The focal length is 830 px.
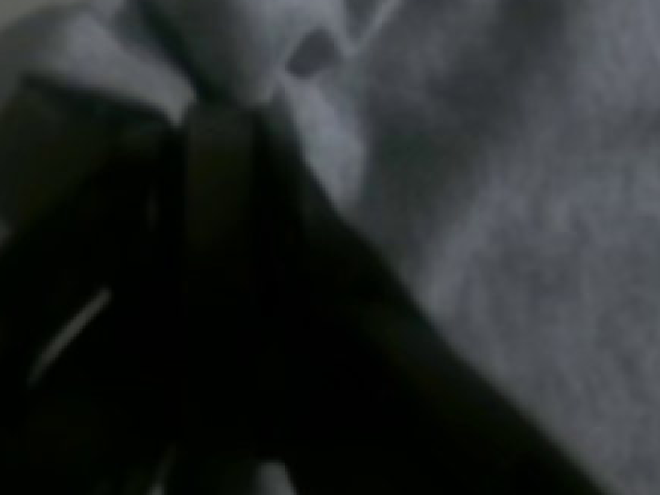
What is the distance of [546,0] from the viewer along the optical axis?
0.14m

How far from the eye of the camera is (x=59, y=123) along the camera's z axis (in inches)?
4.42

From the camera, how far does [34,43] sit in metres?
0.11

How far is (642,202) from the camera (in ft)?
0.48

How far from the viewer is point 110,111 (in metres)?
0.11

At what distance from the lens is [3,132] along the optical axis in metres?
0.11

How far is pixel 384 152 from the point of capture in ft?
0.43

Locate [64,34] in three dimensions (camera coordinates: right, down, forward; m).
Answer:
(-0.038, -0.030, 0.112)

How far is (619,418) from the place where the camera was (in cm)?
14.2

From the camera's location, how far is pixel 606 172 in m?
0.14
